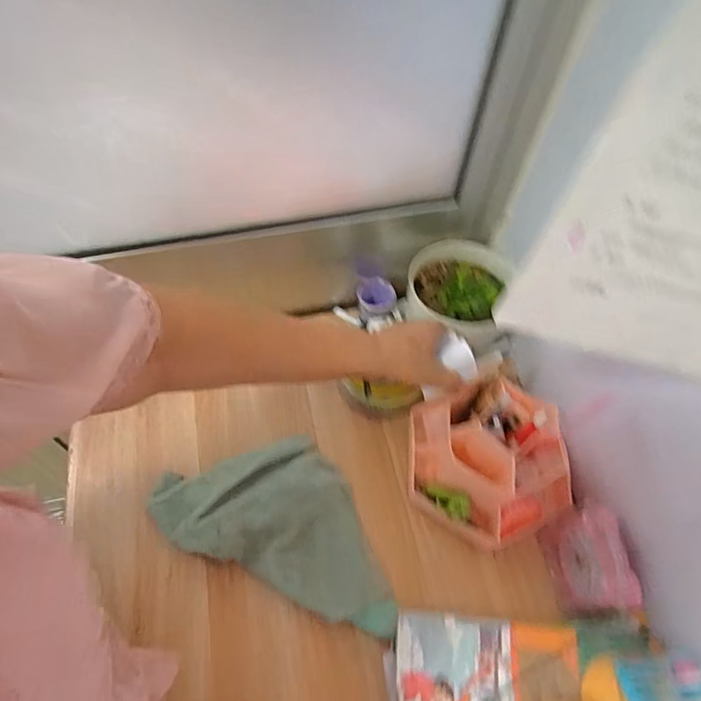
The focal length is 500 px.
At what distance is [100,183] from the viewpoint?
0.495 m

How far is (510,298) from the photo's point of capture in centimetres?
33.7

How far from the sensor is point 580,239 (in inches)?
12.46

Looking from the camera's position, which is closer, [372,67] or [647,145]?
[647,145]

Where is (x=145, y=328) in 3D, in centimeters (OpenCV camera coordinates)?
(-14.2, -1.5, 33.9)

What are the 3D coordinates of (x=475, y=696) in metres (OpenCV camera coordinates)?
(0.115, 0.322, 0.483)

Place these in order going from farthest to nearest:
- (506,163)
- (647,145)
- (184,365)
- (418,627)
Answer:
(506,163), (418,627), (184,365), (647,145)

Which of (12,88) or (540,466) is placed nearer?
(12,88)

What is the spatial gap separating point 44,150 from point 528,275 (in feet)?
1.451

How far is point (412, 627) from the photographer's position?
50.3 cm

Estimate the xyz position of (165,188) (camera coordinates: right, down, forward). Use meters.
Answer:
(-0.197, -0.172, 0.522)

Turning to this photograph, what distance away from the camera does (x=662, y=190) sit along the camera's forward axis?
0.978 ft

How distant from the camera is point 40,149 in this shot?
1.481 ft

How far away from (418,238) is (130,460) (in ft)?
1.544

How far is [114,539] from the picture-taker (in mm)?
586

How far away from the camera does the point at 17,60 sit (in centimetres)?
39.0

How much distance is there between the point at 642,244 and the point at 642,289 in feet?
0.108

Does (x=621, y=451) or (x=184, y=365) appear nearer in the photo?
(x=184, y=365)

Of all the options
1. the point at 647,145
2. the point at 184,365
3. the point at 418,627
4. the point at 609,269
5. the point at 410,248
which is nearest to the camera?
the point at 647,145

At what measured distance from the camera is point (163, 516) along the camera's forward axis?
0.573 metres

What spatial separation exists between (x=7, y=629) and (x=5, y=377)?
4.76 inches

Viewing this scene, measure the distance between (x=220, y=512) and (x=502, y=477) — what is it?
0.994 feet

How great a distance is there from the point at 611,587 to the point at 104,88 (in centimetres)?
65.7
